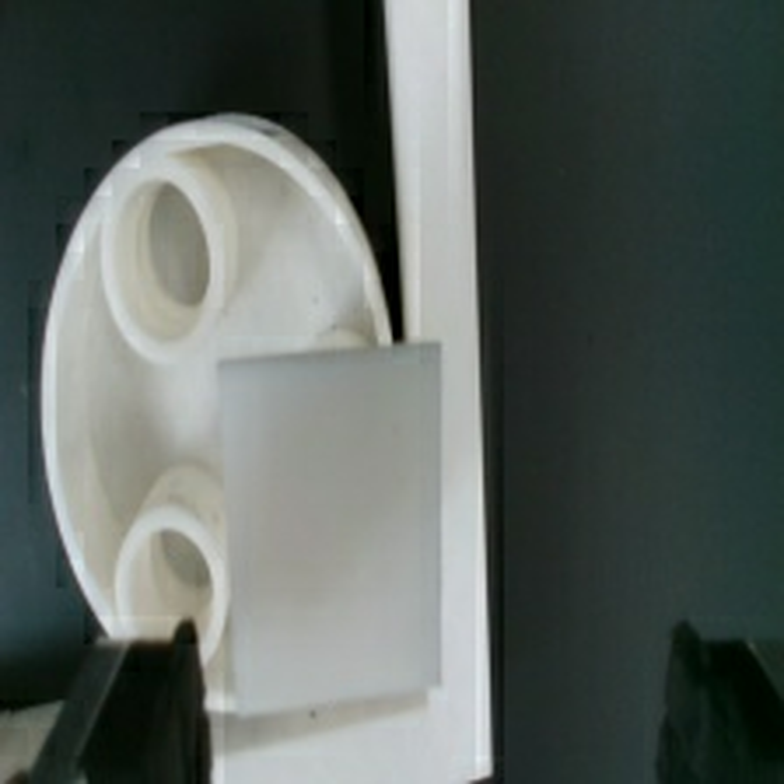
Q1. Estimate depth: the leg block at (334,526). Answer in centimetres. Tell me briefly.
A1. I'd say 9.1 centimetres.

Q2. How wide does the leg block at (334,526) measure (centimetres)? Tell me briefly.
A2. Looks like 3.4 centimetres.

Q3. Estimate the camera's range to the seat at (159,351). Answer in centimetres. Tell me briefly.
A3. It's 15.5 centimetres away.

